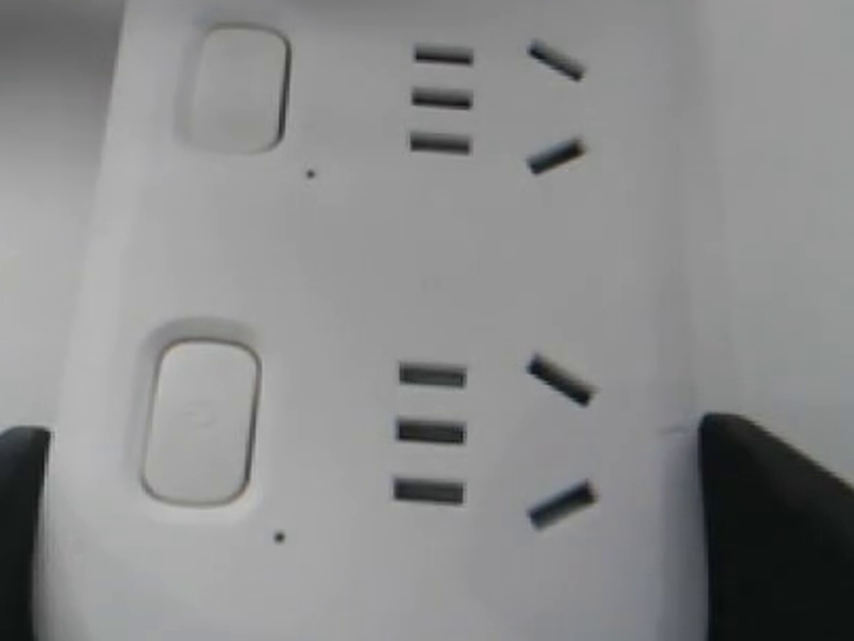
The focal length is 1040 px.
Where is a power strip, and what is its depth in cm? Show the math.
Pixel: (381, 278)
Endpoints: (85, 286), (681, 286)
Apparent size = 681 − 85 = 596 px
Real size ≈ 6.5 cm
Distance = focal length × real size / apparent size = 1040 × 6.5 / 596 = 11.3 cm
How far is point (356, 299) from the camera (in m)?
0.11
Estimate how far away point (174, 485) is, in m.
0.10
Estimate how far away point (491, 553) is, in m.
0.10
